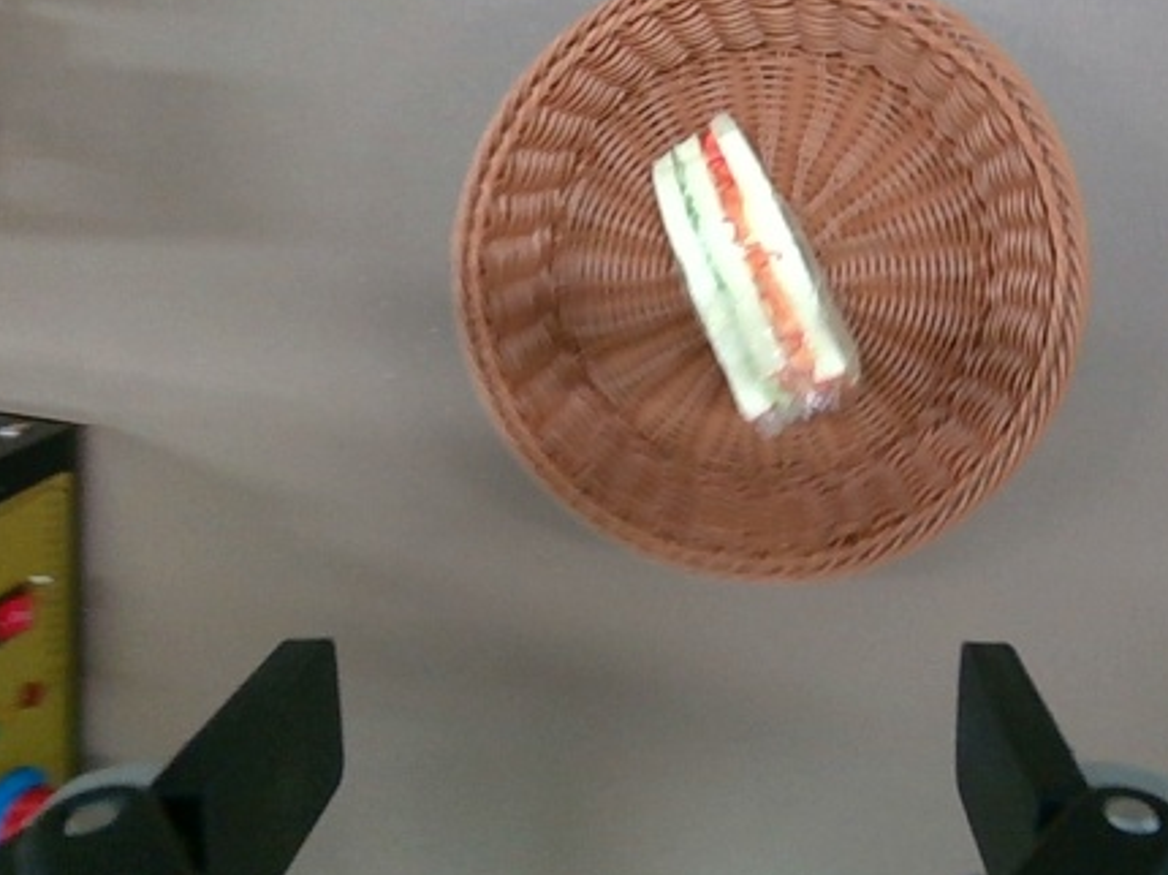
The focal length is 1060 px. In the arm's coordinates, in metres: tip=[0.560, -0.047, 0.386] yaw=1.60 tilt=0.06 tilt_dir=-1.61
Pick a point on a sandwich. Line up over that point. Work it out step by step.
Sandwich: at (751, 273)
Where the gripper would land: (741, 339)
Error right in the image ≈ 0.004 m
Error up in the image ≈ 0.026 m
Image right, in the arm's axes = (cos(yaw), sin(yaw)) = (cos(1.60), sin(1.60)) = (-0.029, 1.000)
Image up, in the arm's axes = (-sin(yaw), cos(yaw)) = (-1.000, -0.029)
Move = error right × image right + error up × image up = 0.004 × (-0.029, 1.000) + 0.026 × (-1.000, -0.029) = (-0.026, 0.003) m
Goal = tip + move = (0.560, -0.047) + (-0.026, 0.003) = (0.534, -0.044) m
Length of the move = √((-0.026)² + 0.003²) = 0.026 m
Lined up before the move (within 0.02 m)? 0.026 ≥ 0.02, so no
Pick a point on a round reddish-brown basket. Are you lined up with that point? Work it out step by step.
Round reddish-brown basket: at (541, 387)
Where the gripper would land: (741, 339)
Error right in the image ≈ -0.104 m
Error up in the image ≈ -0.039 m
Image right, in the arm's axes = (cos(yaw), sin(yaw)) = (cos(1.60), sin(1.60)) = (-0.029, 1.000)
Image up, in the arm's axes = (-sin(yaw), cos(yaw)) = (-1.000, -0.029)
Move = error right × image right + error up × image up = -0.104 × (-0.029, 1.000) + (-0.039) × (-1.000, -0.029) = (0.042, -0.103) m
Goal = tip + move = (0.560, -0.047) + (0.042, -0.103) = (0.602, -0.150) m
Length of the move = √(0.042² + (-0.103)²) = 0.111 m
Lined up (within 0.02 m)? 0.111 ≥ 0.02, so no
